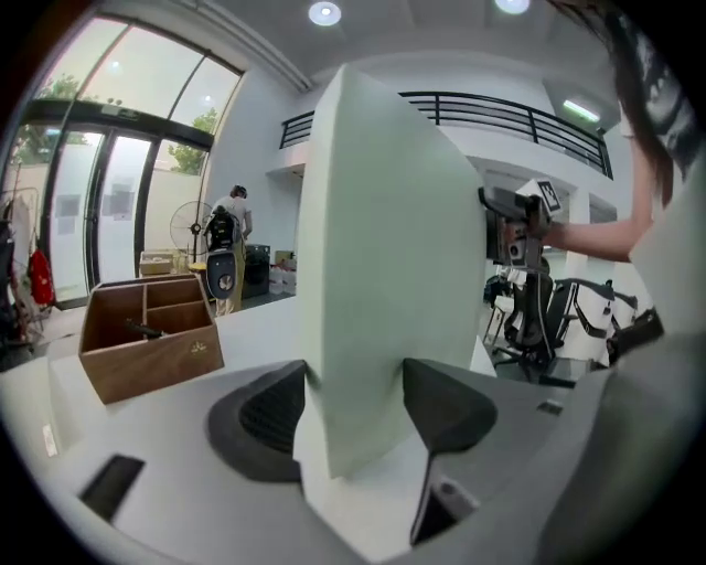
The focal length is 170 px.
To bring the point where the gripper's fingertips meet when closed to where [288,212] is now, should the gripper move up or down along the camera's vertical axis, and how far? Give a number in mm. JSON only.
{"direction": "up", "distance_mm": 1675}

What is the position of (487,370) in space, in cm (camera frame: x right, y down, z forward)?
(27.2, 18.6, 25.8)

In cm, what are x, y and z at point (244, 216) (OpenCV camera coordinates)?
(-109.1, -62.5, 142.8)

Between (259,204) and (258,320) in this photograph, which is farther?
(259,204)

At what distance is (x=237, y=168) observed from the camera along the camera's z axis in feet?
7.588

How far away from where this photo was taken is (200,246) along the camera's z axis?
6.751 ft

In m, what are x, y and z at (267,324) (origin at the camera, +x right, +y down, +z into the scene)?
(-0.200, 0.107, 0.354)

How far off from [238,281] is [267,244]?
2132 mm

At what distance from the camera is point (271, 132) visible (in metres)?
2.609

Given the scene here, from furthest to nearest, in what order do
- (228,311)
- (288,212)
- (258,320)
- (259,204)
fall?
1. (288,212)
2. (259,204)
3. (228,311)
4. (258,320)

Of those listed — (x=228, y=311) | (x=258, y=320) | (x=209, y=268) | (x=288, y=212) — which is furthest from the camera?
(x=288, y=212)

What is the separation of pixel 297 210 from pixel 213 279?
3.204 metres

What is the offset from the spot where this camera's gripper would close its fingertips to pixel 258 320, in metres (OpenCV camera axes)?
(-0.239, 0.048, 0.256)

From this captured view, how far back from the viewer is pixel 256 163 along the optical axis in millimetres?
2604

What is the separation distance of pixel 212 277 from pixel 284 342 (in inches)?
61.04

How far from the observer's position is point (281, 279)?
9.734ft

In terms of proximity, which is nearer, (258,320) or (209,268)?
(258,320)

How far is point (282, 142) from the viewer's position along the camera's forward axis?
2.856 m

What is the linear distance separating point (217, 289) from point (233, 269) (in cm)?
24.6

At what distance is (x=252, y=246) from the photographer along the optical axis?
2336 mm

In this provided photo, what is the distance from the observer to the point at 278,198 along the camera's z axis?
3341 mm

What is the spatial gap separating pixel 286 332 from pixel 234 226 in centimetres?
146.5

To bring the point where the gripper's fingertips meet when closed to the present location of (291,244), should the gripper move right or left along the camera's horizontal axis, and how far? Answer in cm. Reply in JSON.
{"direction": "left", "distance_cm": 157.9}

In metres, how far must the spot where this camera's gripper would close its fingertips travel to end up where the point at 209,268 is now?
1.764

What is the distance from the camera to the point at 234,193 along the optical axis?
54.85 inches

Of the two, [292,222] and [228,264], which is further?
[292,222]

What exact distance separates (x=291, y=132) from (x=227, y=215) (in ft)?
9.830
